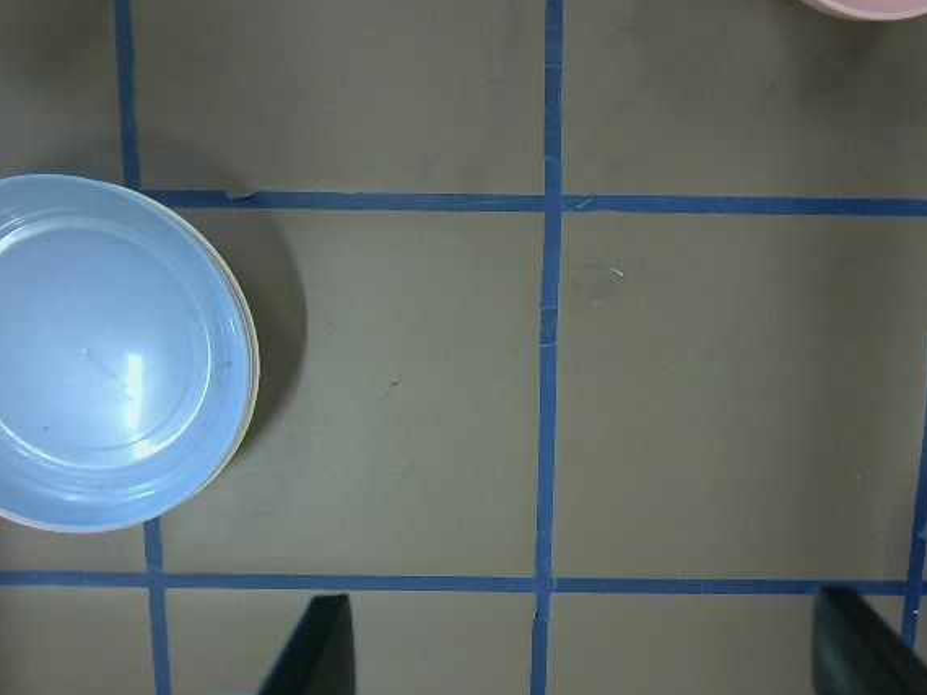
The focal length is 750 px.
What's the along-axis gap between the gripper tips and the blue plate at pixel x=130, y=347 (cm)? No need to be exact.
About 29 cm along the axis.

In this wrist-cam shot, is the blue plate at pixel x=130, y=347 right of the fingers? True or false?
False.

